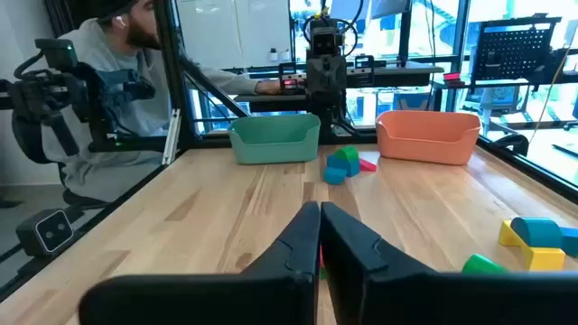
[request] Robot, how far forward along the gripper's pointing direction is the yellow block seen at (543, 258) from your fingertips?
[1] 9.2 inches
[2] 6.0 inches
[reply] [2]
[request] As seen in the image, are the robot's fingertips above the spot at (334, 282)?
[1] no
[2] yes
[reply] [2]
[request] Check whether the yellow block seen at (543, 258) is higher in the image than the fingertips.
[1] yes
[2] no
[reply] [2]
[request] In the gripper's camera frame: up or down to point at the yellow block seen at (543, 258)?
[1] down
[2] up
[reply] [1]
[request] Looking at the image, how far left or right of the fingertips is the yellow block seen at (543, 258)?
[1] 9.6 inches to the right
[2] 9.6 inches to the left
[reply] [1]
